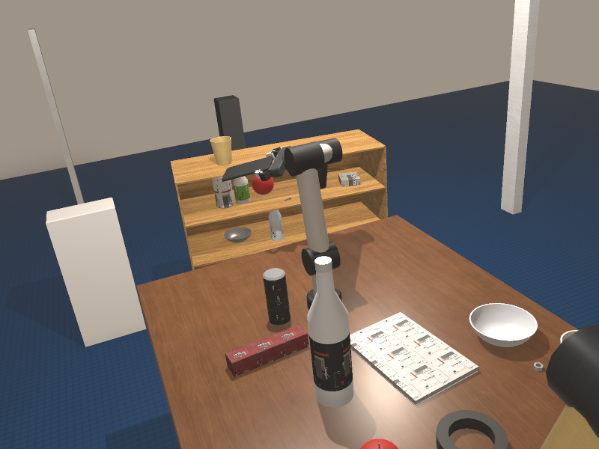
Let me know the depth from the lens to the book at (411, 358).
The depth is 112 centimetres.
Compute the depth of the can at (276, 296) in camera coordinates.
Somewhere near 125 centimetres.
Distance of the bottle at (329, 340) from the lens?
96 centimetres.
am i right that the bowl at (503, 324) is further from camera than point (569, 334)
yep
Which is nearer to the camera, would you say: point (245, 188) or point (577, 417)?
Going with point (577, 417).
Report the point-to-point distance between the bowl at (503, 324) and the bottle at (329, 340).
47 centimetres or so.
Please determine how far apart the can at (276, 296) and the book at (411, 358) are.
Straight line: 33 centimetres.
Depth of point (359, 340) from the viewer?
Estimated at 119 centimetres.
